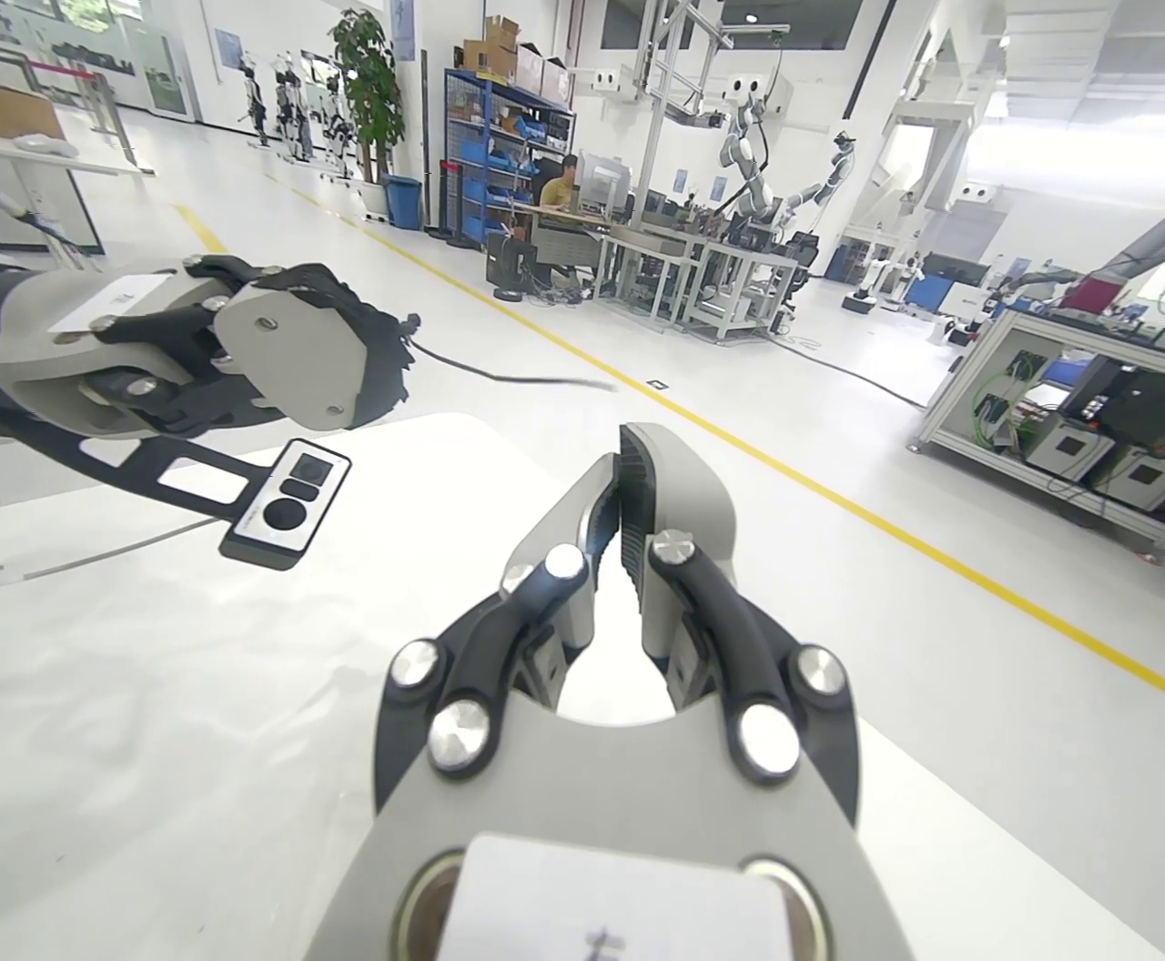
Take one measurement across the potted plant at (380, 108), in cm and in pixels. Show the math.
Actual size ≈ 53.5 cm
Edge pixels: (350, 114), (401, 104)
Size in the image = √((401 − 350)² + (114 − 104)²) = 52 px
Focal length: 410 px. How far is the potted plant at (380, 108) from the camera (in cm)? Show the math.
Depth = focal length × actual size ÷ size in the image = 410 × 53.5 ÷ 52 = 421.8 cm
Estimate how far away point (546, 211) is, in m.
3.696
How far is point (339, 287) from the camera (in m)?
0.142
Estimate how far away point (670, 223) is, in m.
4.021
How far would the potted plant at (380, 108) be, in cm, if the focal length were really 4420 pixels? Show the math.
Depth = focal length × actual size ÷ size in the image = 4420 × 53.5 ÷ 52 = 4547.5 cm
